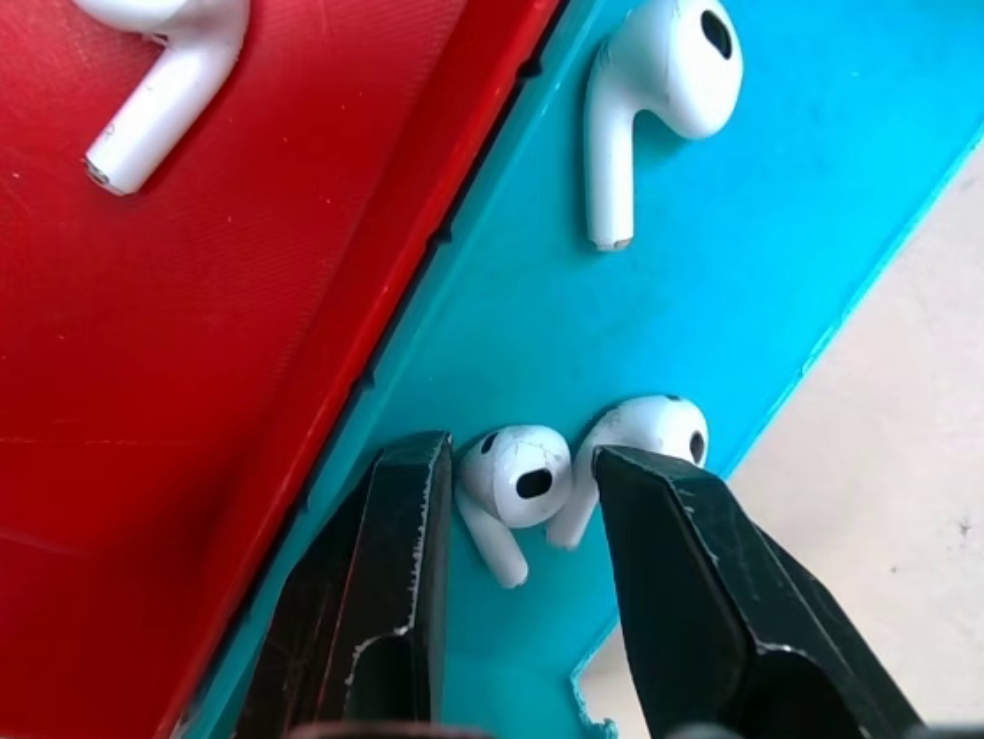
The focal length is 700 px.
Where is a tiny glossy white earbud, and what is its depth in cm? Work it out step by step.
Pixel: (512, 485)
Endpoints: (478, 551), (541, 427)
Apparent size = √((541 - 478)² + (551 - 427)²) = 139 px
Physical size ≈ 2.1 cm
Distance = focal length × physical size / apparent size = 700 × 2.1 / 139 = 10.6 cm
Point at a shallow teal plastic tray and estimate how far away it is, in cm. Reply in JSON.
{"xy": [771, 221], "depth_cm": 10.6}
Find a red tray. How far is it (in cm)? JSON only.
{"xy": [140, 362], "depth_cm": 10.0}
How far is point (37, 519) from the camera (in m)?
0.106
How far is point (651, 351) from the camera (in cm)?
11.2
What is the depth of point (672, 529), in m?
0.073
